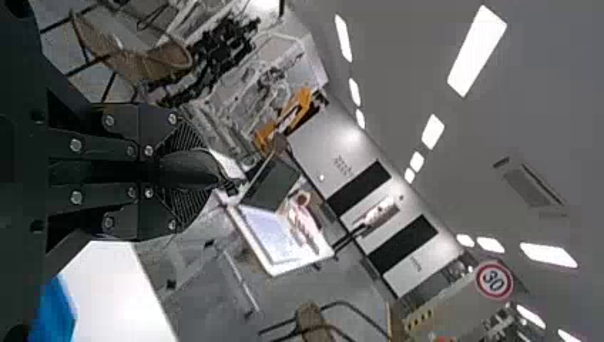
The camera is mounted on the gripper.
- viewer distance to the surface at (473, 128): 3.9 m.
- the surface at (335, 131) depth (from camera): 10.0 m.
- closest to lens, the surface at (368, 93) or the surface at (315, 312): The surface at (315, 312).
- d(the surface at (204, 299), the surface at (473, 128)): 3.7 m.
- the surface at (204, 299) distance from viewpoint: 1.8 m.
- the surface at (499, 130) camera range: 3.4 m.
